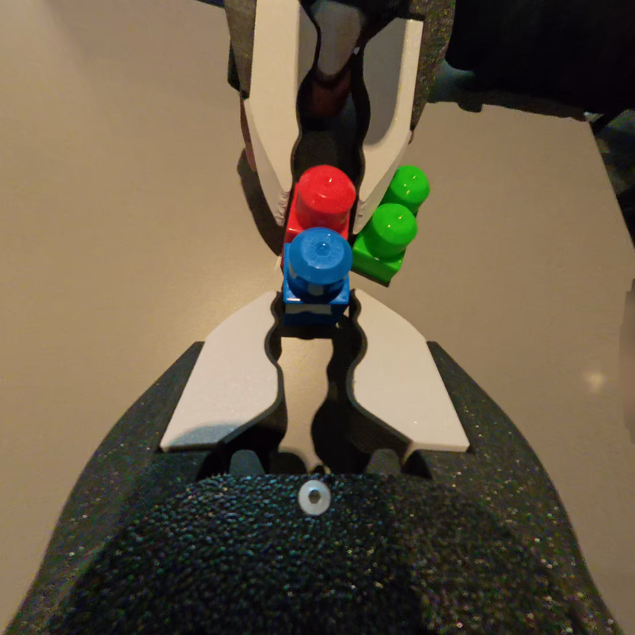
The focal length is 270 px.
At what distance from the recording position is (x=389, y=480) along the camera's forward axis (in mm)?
53

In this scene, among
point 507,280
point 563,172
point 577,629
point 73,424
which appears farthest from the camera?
point 563,172

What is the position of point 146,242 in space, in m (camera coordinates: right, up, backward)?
(-0.098, 0.043, -0.153)

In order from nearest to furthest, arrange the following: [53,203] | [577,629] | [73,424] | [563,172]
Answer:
[577,629] → [73,424] → [53,203] → [563,172]

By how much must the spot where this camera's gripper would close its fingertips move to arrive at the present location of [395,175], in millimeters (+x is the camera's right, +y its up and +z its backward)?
(46, 74, -12)

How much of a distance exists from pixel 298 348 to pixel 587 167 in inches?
13.41

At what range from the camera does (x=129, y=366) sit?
0.436 feet

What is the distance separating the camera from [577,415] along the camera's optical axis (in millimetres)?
176

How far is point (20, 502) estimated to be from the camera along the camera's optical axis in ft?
0.360

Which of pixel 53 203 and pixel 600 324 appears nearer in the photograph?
pixel 53 203

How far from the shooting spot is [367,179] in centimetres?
13.6

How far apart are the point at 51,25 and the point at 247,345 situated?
0.282m

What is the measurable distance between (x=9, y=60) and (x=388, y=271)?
0.276 meters

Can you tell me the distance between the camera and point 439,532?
0.046m

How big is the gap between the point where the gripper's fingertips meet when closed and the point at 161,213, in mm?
110

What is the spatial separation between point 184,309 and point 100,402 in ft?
0.186

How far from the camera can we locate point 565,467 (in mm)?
164

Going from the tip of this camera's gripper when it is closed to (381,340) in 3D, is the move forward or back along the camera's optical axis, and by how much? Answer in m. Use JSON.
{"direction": "back", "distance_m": 0.048}

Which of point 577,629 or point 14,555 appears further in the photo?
point 14,555

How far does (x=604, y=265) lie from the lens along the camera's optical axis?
22.5 centimetres

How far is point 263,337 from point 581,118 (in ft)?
1.386

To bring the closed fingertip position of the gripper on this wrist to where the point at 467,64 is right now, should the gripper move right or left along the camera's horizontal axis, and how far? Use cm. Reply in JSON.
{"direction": "right", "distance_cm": 13.7}

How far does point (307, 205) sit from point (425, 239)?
113 mm

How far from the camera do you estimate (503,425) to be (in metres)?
0.068

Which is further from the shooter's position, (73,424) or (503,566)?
(73,424)

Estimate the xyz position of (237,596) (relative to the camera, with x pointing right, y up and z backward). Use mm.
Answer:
(-12, -41, -39)

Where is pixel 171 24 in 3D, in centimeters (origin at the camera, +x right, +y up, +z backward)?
(-11.4, 22.9, -20.8)
